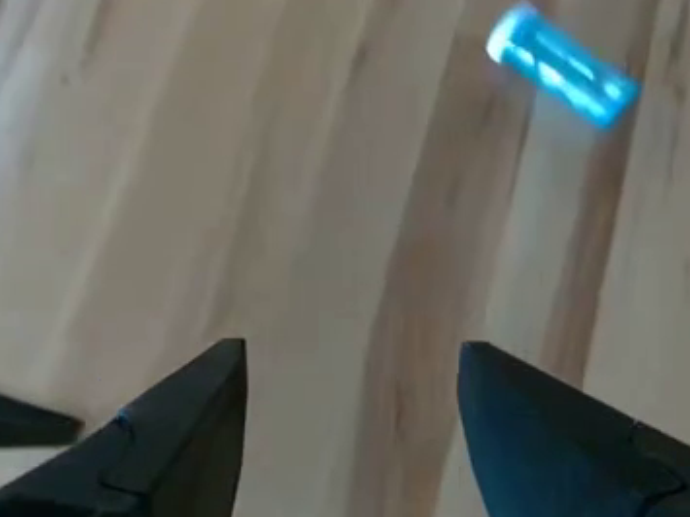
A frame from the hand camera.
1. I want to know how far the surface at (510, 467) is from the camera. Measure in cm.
8.8 cm
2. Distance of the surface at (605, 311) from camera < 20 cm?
nope
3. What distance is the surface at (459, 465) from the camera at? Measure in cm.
25.5 cm
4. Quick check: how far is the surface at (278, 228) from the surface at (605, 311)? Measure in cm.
14.4 cm
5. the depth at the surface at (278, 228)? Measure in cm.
28.9 cm
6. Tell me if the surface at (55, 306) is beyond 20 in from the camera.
nope
